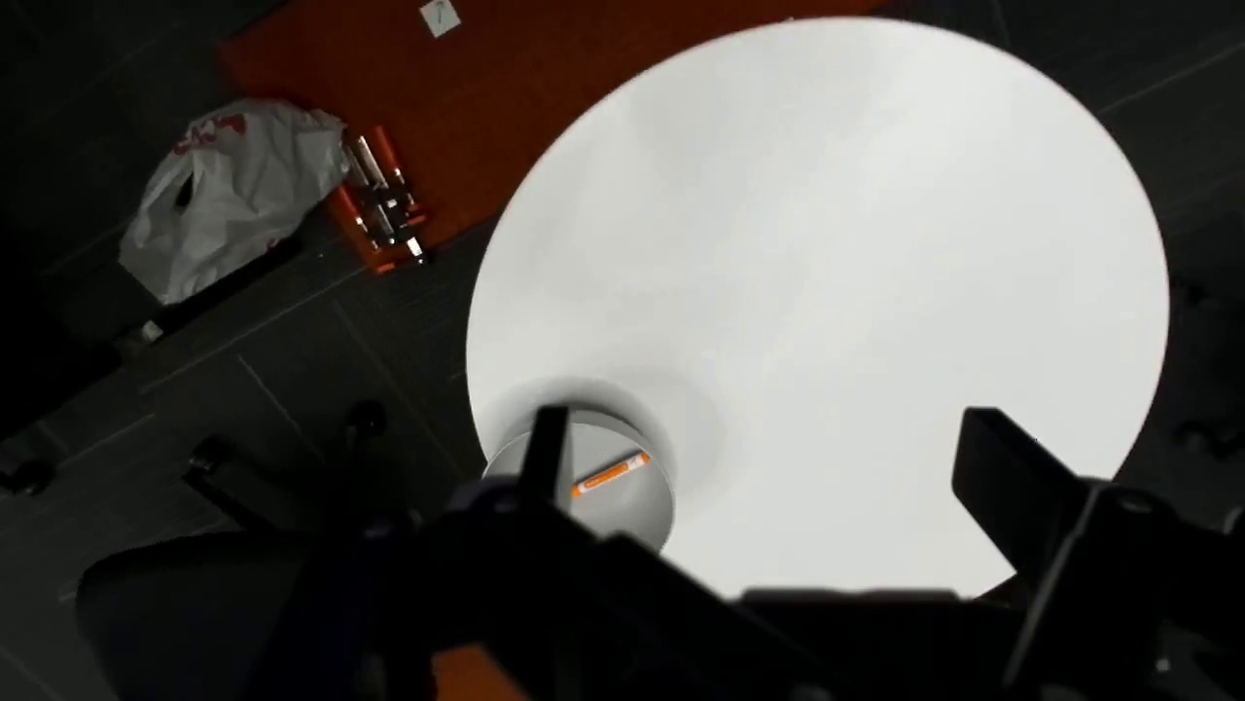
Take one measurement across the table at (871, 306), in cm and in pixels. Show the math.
Actual size ≈ 59.2 cm
Edge pixels: (470, 308), (1168, 305)
Size in pixels = √((1168 − 470)² + (308 − 305)²) = 698 px
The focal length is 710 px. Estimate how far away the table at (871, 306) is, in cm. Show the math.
Distance = focal length × actual size ÷ size in pixels = 710 × 59.2 ÷ 698 = 60.2 cm
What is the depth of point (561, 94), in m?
1.320
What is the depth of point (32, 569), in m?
1.898
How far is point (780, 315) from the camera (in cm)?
60.8
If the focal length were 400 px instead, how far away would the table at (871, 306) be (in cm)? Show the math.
Distance = focal length × actual size ÷ size in pixels = 400 × 59.2 ÷ 698 = 33.9 cm
